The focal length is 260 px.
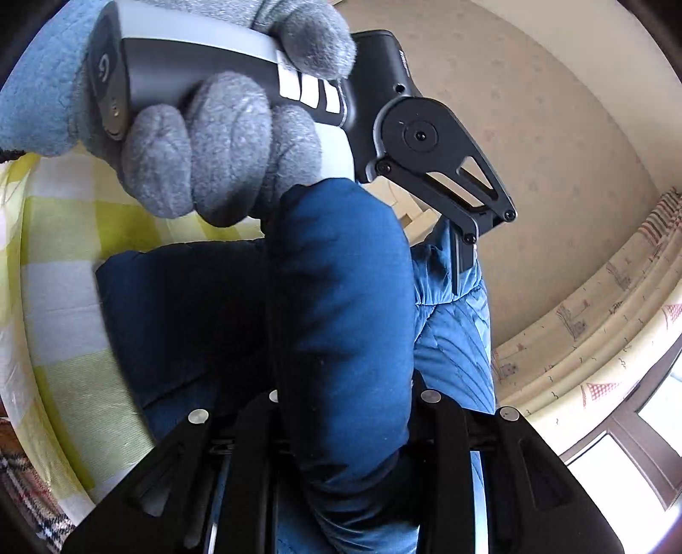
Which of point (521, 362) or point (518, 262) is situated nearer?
point (521, 362)

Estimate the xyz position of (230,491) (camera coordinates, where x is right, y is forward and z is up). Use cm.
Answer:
(-2.5, 4.0, -4.6)

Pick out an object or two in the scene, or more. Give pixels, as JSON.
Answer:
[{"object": "jacket", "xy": [342, 320]}]

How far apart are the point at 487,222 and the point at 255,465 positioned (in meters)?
0.163

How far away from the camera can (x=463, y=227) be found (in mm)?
151

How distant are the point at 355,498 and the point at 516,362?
108.7 cm

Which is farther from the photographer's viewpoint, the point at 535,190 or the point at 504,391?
the point at 535,190

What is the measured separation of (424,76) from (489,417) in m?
1.776

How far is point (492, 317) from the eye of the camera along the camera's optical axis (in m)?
1.153

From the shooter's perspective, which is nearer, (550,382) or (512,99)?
(550,382)

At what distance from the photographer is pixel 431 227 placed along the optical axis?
118.0 cm

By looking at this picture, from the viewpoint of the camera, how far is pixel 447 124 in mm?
117

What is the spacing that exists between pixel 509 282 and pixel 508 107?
3.366 feet

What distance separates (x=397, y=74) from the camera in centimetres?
10.4

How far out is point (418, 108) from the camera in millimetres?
115

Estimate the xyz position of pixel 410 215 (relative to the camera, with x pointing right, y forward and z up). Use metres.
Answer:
(0.322, 1.215, 0.324)

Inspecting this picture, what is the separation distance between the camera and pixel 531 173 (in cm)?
104.3

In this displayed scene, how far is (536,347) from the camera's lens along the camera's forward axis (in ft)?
2.724
